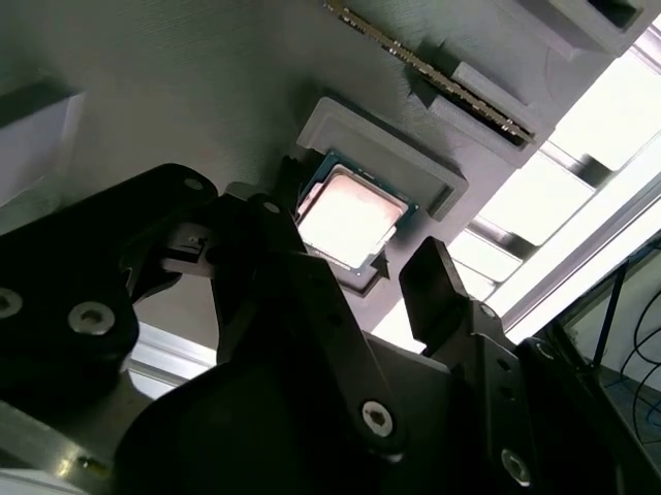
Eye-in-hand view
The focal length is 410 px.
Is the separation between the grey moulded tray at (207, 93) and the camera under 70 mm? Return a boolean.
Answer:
false
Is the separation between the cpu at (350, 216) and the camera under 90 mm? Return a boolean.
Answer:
false
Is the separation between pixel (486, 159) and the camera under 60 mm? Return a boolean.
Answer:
false
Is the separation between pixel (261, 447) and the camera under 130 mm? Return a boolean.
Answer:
true
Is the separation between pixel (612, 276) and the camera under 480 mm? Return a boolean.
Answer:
false
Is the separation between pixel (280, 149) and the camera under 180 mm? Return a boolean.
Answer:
true
